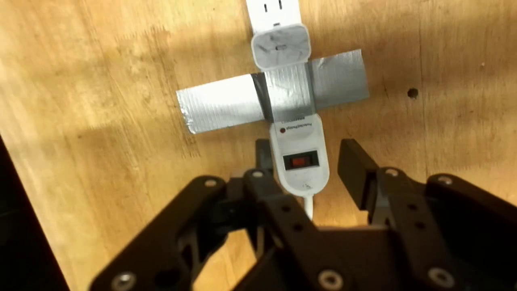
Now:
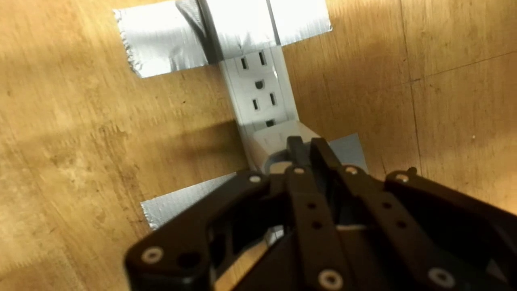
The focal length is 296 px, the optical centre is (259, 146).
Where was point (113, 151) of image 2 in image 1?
[159, 46]
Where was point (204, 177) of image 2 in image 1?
[225, 75]
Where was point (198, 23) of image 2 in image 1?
out of view
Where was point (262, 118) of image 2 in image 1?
[270, 20]
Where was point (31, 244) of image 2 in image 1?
[101, 113]
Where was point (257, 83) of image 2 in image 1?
out of view
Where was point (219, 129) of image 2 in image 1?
[239, 35]
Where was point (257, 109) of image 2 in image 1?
[266, 11]
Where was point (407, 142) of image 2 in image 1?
[410, 63]
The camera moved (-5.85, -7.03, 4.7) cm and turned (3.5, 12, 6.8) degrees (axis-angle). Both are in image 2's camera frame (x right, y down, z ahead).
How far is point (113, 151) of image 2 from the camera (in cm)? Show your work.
Same point in image 1: (159, 46)
Lens distortion: small
Without the rotation = (159, 46) rotated by (-3.5, -12, -6.8) degrees = (75, 74)
Shift in y = 74 - 151 = -77 px
Pixels from centre = 74 - 146 = -72 px
Depth = (focal length * move down - pixels from centre * move ahead) / shift = (296 * (-7.03) - (-72) * 4.7) / (-77) = (-2080.88 - (-338.4)) / (-77) = -1742.48 / (-77) = 22.6 cm
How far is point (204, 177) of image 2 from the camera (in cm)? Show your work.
Same point in image 1: (225, 75)
Lens distortion: small
Without the rotation = (225, 75) rotated by (-3.5, -12, -6.8) degrees = (153, 99)
Shift in y = 99 - 177 = -78 px
Pixels from centre = 99 - 146 = -47 px
Depth = (focal length * move down - pixels from centre * move ahead) / shift = (296 * (-7.03) - (-47) * 4.7) / (-78) = (-2080.88 - (-220.9)) / (-78) = -1859.98 / (-78) = 23.8 cm
